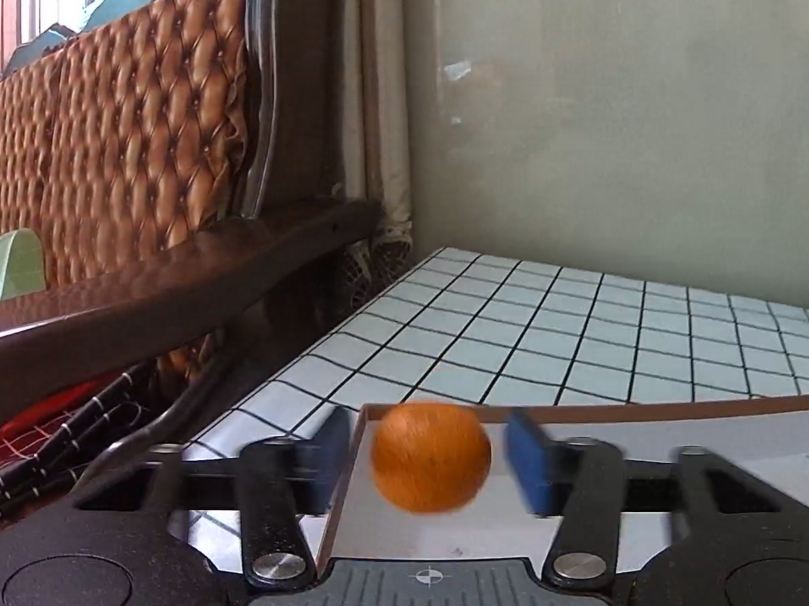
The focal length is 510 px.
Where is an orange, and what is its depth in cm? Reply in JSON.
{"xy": [431, 450], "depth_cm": 12.9}
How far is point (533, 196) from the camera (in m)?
0.581
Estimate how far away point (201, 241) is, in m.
0.435
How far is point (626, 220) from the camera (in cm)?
54.2
